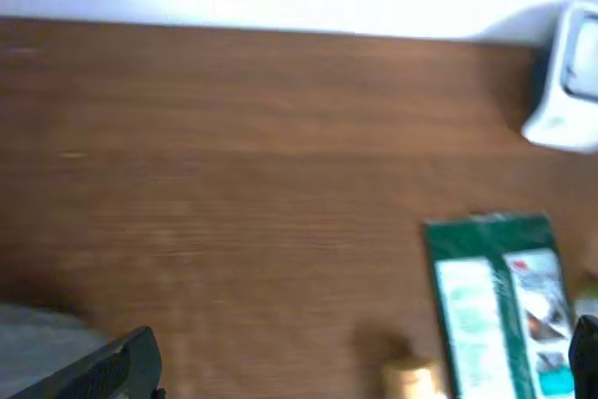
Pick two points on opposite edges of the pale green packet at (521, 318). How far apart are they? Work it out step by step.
True size ~ 13.0 cm
Endpoints: (443, 332), (570, 311)
Size in pixels = sqrt((570 - 443)**2 + (332 - 311)**2) = 129 px
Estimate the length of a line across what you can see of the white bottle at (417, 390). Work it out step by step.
True size ~ 4.8 cm
Endpoints: (386, 390), (443, 390)
Size in pixels = 443 - 386 = 57 px
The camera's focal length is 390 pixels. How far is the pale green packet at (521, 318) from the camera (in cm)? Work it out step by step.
Depth = focal length * true size / size in pixels = 390 * 13.0 / 129 = 39.3 cm
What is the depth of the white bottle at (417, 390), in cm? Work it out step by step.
Depth = focal length * true size / size in pixels = 390 * 4.8 / 57 = 32.8 cm
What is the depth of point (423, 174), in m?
0.415
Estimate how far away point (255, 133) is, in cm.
40.4
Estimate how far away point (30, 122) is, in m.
0.379
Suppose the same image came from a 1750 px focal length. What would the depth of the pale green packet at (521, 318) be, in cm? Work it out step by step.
Depth = focal length * true size / size in pixels = 1750 * 13.0 / 129 = 176.4 cm
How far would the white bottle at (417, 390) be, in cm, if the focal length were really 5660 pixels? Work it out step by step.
Depth = focal length * true size / size in pixels = 5660 * 4.8 / 57 = 476.6 cm
